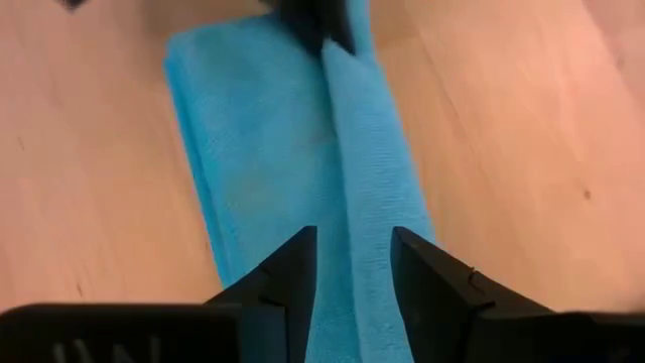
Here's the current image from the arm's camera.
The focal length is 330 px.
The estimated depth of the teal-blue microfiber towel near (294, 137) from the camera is 16.8 centimeters.
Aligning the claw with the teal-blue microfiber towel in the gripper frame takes 2.6 centimeters to the left and 2.1 centimeters up.
